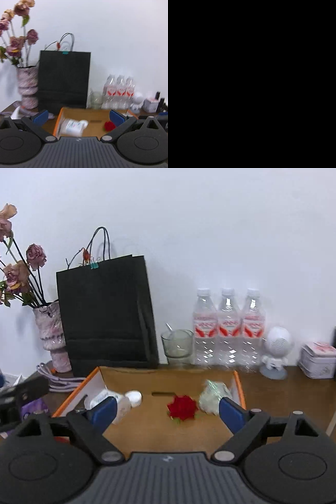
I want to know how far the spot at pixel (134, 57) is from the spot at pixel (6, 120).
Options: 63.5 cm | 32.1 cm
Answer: 63.5 cm
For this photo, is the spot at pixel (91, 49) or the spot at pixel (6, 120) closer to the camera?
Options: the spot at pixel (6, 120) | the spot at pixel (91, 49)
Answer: the spot at pixel (6, 120)
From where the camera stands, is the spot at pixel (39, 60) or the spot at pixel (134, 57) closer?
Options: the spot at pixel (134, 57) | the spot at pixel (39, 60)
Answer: the spot at pixel (39, 60)
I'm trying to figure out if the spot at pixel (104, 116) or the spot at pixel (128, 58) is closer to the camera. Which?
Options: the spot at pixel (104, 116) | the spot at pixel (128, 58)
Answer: the spot at pixel (104, 116)
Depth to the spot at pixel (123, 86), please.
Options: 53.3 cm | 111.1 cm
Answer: 53.3 cm
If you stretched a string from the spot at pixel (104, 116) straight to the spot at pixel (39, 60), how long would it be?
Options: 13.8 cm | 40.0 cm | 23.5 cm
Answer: 40.0 cm
